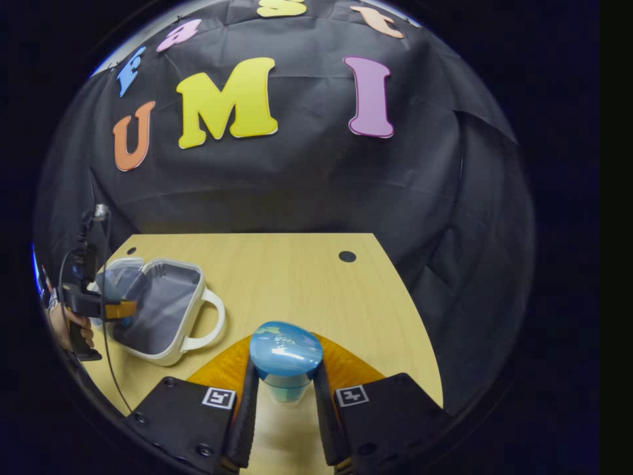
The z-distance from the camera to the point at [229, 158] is 55 centimeters.
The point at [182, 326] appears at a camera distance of 29 centimeters.
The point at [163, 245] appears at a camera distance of 60 centimeters.
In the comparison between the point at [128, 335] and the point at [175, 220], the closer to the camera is the point at [128, 335].
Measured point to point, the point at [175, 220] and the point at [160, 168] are 23 centimeters apart.
